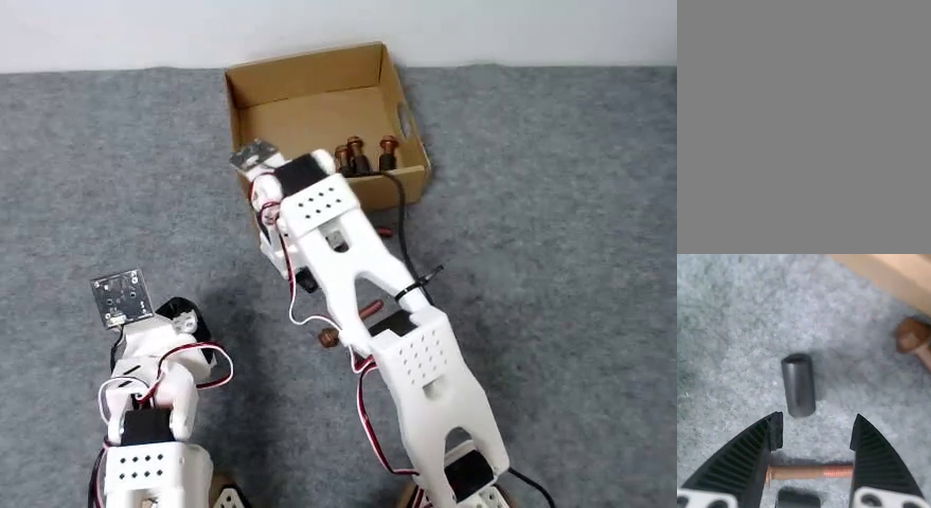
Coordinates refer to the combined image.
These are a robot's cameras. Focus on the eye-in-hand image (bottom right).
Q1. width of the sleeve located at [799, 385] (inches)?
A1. ~0.7 inches

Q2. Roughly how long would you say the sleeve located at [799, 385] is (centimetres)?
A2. ~3.8 centimetres

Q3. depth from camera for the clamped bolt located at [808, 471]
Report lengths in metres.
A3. ~0.171 metres

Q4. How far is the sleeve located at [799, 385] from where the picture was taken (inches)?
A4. ~5.3 inches

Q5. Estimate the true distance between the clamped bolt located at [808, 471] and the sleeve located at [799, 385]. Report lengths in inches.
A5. ~2.8 inches

